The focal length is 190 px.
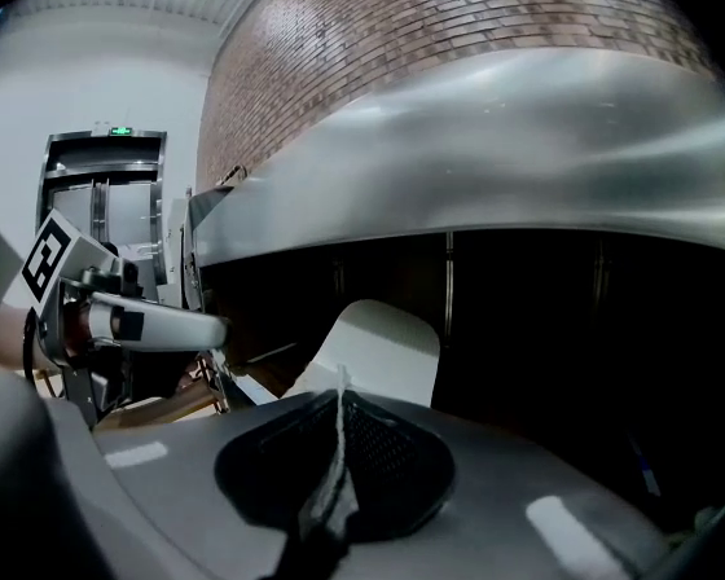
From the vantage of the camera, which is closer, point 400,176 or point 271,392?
point 400,176

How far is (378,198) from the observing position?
0.08 metres

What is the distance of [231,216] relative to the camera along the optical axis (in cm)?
18.0

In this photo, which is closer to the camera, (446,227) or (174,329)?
(446,227)

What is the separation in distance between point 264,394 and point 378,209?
1.171 ft

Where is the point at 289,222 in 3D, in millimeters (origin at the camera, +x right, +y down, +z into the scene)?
(-48, -46, 121)

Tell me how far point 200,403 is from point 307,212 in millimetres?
1005

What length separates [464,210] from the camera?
0.212 feet

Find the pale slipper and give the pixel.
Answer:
(377, 343)

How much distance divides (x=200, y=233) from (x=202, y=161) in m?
2.97

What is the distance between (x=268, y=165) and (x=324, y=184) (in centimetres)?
6.9

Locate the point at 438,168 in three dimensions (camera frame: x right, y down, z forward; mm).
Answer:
(30, -46, 66)

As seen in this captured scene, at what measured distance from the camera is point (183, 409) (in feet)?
1.85

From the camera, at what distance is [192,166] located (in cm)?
208.4

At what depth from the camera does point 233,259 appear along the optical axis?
0.19 metres

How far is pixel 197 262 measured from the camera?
1.018 ft

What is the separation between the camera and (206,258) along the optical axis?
0.27m

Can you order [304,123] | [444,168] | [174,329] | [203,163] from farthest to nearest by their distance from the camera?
1. [203,163]
2. [304,123]
3. [174,329]
4. [444,168]
